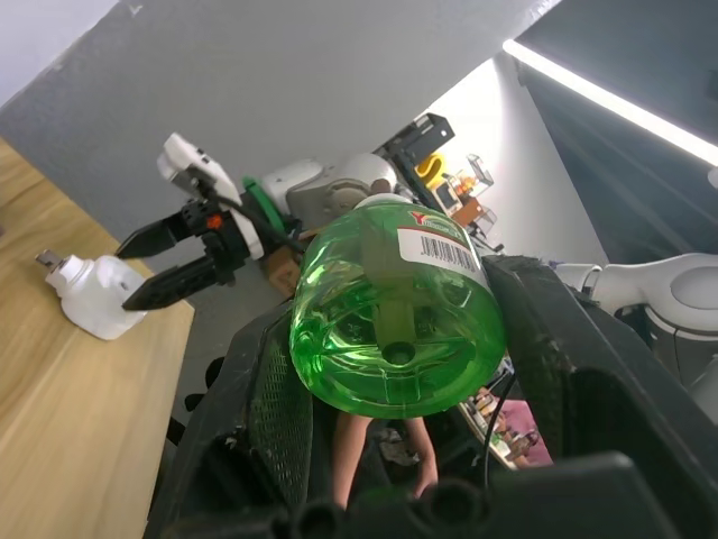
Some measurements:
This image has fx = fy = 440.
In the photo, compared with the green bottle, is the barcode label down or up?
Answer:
Up
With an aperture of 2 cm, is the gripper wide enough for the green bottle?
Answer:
No
